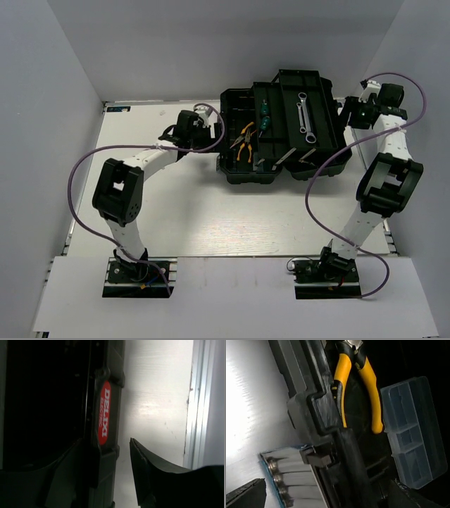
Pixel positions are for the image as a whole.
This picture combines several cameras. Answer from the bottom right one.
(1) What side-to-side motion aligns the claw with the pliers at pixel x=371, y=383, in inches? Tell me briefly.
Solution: Looks like 1.7 inches right.
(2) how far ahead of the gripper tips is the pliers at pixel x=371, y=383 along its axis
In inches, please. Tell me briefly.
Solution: 5.7 inches along the approach axis.
